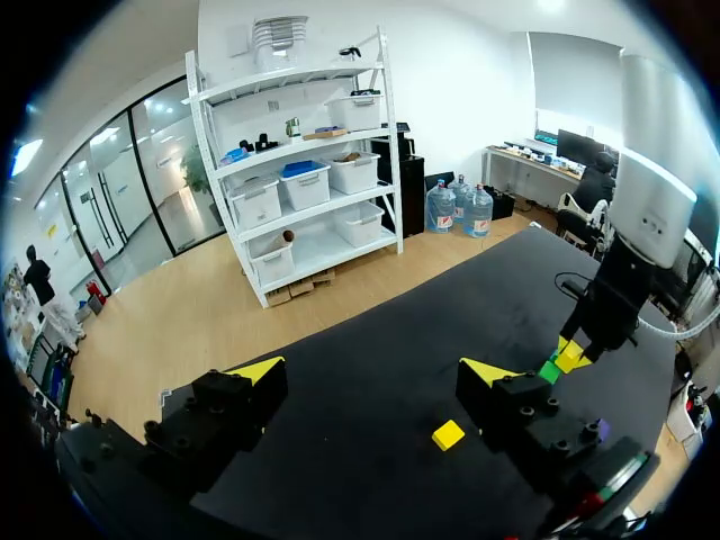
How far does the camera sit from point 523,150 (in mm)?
1985

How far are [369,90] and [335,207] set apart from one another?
770mm

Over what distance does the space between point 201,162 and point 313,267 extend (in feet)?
6.78

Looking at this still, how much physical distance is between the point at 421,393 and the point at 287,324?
122.7 centimetres

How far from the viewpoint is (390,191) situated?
1.53 metres

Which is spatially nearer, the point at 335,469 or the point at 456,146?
the point at 335,469

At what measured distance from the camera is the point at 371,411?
0.30 metres

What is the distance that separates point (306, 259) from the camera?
1.61 meters

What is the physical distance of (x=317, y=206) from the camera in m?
1.35

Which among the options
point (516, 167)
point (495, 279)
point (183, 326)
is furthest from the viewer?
point (516, 167)

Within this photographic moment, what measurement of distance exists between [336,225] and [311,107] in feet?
3.08

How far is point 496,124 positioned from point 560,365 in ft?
9.35

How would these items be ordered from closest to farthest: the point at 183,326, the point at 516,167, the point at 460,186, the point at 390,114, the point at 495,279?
the point at 495,279 < the point at 390,114 < the point at 183,326 < the point at 460,186 < the point at 516,167

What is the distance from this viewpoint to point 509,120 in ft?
6.74

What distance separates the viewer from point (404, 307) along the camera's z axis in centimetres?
45.8

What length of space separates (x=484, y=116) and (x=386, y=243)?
188.6 cm

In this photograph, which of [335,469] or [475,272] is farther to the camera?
[475,272]

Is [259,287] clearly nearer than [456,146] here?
Yes

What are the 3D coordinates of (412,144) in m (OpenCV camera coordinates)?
(0.342, -1.075, 1.722)

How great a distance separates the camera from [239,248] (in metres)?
1.23

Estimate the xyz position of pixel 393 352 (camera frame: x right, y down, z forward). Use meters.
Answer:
(0.037, 0.129, 0.379)

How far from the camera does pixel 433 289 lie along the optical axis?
49.0 centimetres

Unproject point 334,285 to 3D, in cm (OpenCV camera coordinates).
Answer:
(-25.0, 7.0, 163.3)
